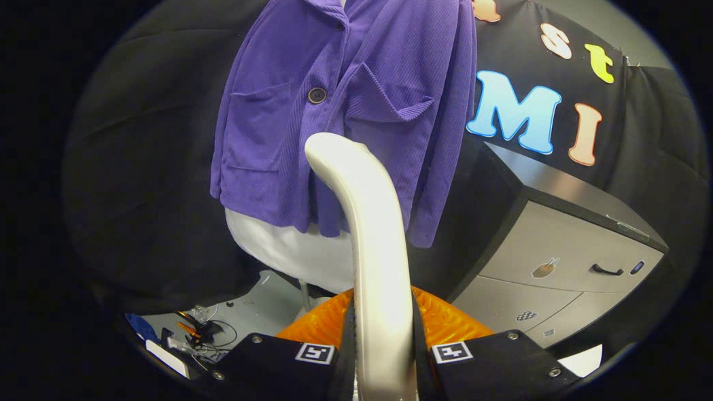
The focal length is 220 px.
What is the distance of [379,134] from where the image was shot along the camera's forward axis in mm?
242

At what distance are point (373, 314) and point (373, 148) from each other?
0.205m

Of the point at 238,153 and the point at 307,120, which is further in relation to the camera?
the point at 238,153

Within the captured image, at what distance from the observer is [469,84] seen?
0.208m

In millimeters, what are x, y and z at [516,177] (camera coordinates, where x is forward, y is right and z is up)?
(211, 185, 30)

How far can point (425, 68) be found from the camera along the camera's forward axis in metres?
0.203

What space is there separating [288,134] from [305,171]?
57 mm

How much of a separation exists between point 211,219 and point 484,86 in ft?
3.580

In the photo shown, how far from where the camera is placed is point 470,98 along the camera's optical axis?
0.253m

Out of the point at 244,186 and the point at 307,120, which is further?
the point at 244,186

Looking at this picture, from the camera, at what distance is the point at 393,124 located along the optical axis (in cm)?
23.1

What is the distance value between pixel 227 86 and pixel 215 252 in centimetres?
69.1

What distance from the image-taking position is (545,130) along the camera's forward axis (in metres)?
0.553

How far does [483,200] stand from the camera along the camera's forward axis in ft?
1.000

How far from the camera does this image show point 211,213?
0.675 m

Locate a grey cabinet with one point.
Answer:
(572,255)

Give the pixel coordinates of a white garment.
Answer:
[294,251]

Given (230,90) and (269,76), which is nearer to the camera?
(269,76)

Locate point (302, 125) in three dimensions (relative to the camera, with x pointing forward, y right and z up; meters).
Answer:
(0.227, -0.061, 0.093)

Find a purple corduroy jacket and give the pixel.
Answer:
(355, 98)
